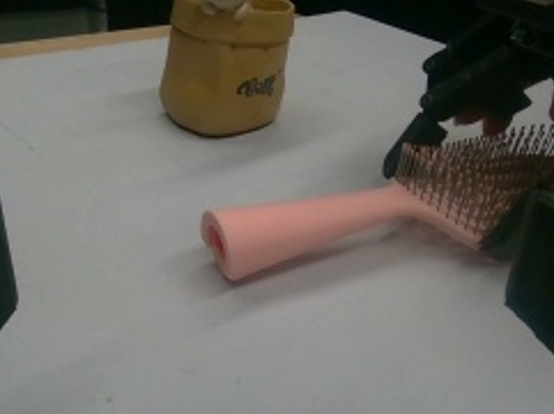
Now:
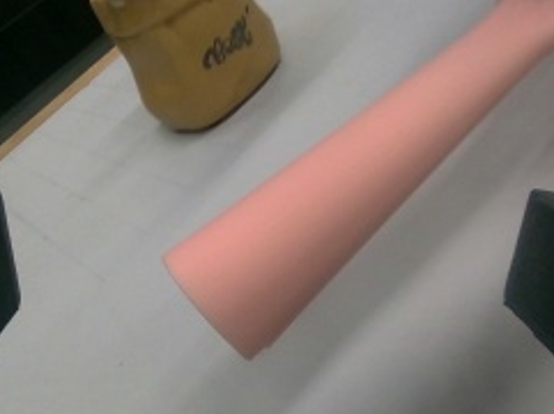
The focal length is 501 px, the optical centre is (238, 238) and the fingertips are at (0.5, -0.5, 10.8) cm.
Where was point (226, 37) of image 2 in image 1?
[260, 81]
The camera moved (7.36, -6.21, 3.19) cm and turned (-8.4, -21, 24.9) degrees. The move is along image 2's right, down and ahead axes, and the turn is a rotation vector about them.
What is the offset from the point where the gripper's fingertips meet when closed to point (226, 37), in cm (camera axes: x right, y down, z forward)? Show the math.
Match in image 1: (260, 81)
Lens distortion: small
Without the rotation = (260, 81) rotated by (8.4, 21, -24.9) degrees = (359, -52)
Shift in x = 359 - 226 = 133 px
Pixels from centre = 359 - 238 = 121 px
Depth = (focal length * move right - pixels from centre * move ahead) / shift = (501 * 7.36 - 121 * 3.19) / 133 = (3687.36 - 385.99) / 133 = 3301.37 / 133 = 24.8 cm
Right of the camera = (x - centre x) * depth / focal length = (226 - 238) * 24.8 / 501 = -0.6 cm
Down from the camera = (y - centre y) * depth / focal length = (37 - 238) * 24.8 / 501 = -9.9 cm
Offset = (right, down, depth) - fingertips = (-0.6, -9.9, 24.8) - (0.5, -0.5, 10.8) = (-1.1, -9.4, 14.0) cm
Between the fingers? no
